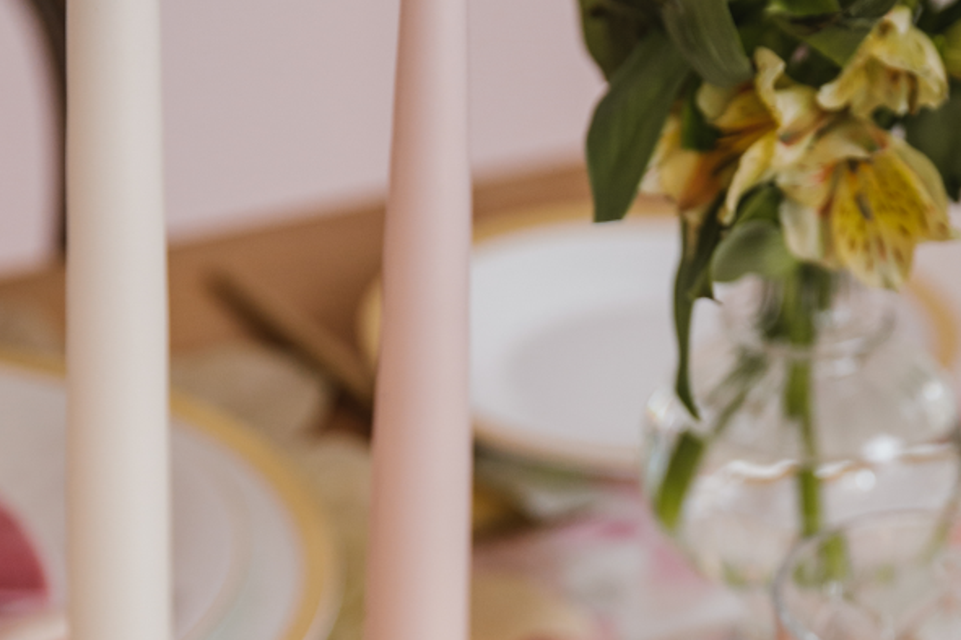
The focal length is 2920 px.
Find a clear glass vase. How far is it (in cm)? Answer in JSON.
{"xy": [768, 491], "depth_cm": 81.4}
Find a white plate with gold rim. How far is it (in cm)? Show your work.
Pixel: (587, 330)
Endpoints: (363, 345), (953, 314)
Span in pixels = √((953 - 363)² + (345 - 314)²) = 591 px
True span ≈ 21.2 cm
Depth = focal length × true span / span in pixels = 2920 × 21.2 / 591 = 104.7 cm
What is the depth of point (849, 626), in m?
0.770
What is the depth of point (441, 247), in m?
0.654
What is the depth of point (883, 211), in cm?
71.5
